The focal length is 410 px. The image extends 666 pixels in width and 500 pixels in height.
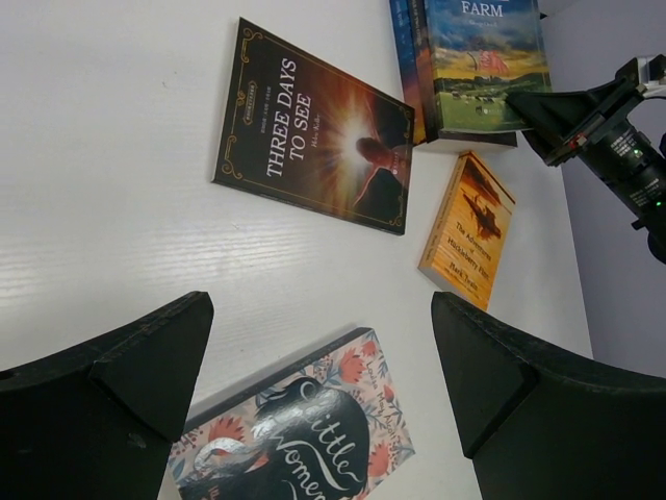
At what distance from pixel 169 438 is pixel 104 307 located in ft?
0.61

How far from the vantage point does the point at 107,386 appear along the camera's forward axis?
0.08 metres

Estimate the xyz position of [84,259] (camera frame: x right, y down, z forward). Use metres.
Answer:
(-0.164, 0.003, 0.263)

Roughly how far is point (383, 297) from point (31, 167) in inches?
11.99

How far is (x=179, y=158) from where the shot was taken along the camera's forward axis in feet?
1.01

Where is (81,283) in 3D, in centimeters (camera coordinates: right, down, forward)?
(-16.4, 1.8, 26.1)

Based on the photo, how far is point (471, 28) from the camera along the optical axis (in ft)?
1.47

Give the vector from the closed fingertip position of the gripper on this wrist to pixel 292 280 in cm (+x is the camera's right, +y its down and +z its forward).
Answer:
(-3.2, 0.5, 20.4)

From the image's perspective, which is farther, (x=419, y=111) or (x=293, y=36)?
(x=419, y=111)

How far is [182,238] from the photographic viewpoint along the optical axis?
0.30 m

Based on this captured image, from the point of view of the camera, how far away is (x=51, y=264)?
252 mm

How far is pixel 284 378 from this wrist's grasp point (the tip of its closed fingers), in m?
0.19

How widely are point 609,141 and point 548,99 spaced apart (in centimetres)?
7.8

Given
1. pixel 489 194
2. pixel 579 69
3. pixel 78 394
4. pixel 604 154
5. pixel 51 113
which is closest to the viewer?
pixel 78 394

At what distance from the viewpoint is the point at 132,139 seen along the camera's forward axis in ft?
0.94

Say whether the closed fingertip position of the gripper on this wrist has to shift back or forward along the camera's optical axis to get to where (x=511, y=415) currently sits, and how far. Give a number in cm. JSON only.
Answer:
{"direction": "back", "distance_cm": 6.3}

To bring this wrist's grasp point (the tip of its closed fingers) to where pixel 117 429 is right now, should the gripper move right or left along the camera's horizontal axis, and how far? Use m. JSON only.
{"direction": "left", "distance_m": 0.042}

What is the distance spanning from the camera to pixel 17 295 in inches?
9.46

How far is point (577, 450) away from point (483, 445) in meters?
0.04

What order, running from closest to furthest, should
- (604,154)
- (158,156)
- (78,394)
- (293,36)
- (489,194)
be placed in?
(78,394) → (158,156) → (293,36) → (604,154) → (489,194)

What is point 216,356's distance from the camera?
308 millimetres

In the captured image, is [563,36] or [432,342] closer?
[432,342]

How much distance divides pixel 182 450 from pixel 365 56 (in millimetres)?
405

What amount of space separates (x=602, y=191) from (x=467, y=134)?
15.14 inches

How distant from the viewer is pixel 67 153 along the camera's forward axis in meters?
0.26

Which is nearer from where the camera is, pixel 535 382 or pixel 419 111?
pixel 535 382

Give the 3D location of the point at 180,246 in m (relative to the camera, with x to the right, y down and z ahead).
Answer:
(-0.115, -0.007, 0.300)
